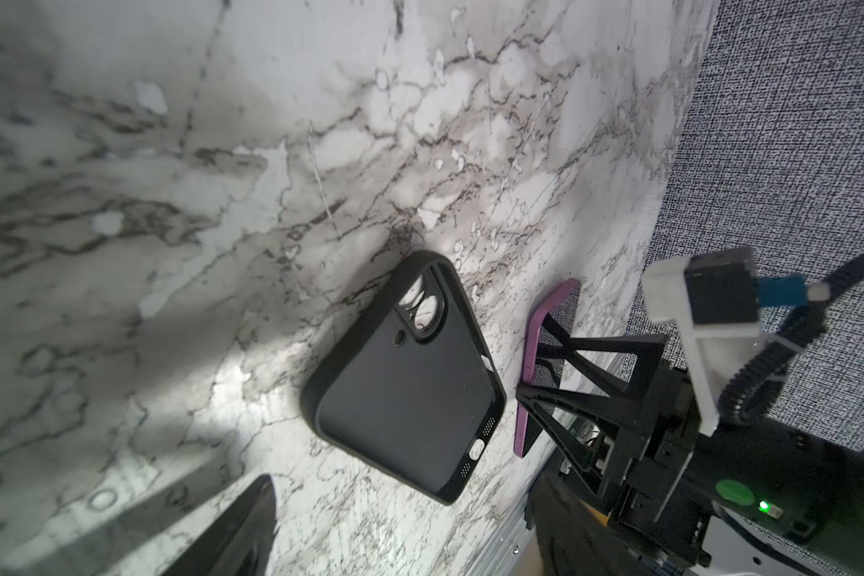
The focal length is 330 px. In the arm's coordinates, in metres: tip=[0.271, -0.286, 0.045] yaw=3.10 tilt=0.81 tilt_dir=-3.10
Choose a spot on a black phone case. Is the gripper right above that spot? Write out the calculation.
Black phone case: at (404, 401)
Going straight down, the gripper lands at: (333, 437)
Error right in the image ~ 0.042 m
Error up in the image ~ -0.012 m (measured in the arm's xy plane; from this camera angle, the point appears above the landing spot)
Image right, in the arm's axes = (cos(yaw), sin(yaw)) = (cos(3.10), sin(3.10)) = (-0.999, 0.042)
Image up, in the arm's axes = (-sin(yaw), cos(yaw)) = (-0.042, -0.999)
Move = error right * image right + error up * image up = 0.042 * (-0.999, 0.042) + (-0.012) * (-0.042, -0.999) = (-0.041, 0.014) m
New position = tip + move = (0.271, -0.286) + (-0.041, 0.014) = (0.230, -0.272) m
Length of the move = sqrt((-0.041)**2 + 0.014**2) = 0.043 m
Lined up (within 0.02 m)? 0.043 >= 0.02, so no
